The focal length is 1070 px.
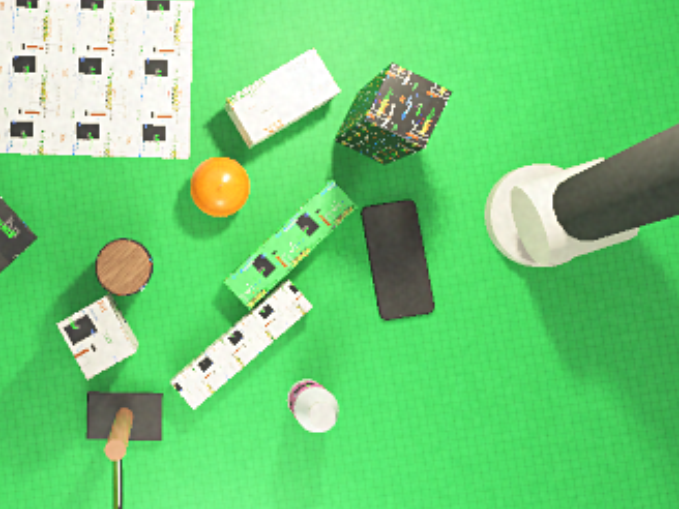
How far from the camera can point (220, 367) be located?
1.358 m

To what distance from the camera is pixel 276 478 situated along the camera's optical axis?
140.5cm

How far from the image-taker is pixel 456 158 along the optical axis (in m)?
1.442

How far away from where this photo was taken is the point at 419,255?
142.6cm

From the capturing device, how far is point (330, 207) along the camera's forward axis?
137.8 cm

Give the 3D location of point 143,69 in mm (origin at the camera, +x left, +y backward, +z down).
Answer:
(254, -1378, -242)

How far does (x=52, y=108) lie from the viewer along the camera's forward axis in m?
1.360

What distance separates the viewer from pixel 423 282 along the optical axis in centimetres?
142.6

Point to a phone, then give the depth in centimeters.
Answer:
(398,259), 142.1 centimeters

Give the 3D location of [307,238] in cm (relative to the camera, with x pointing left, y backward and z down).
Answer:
(4.1, -137.3, -2.0)

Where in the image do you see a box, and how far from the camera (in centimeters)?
(98, 336), 125.6 centimeters

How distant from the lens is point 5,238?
4.329 feet

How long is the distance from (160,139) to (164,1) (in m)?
0.185
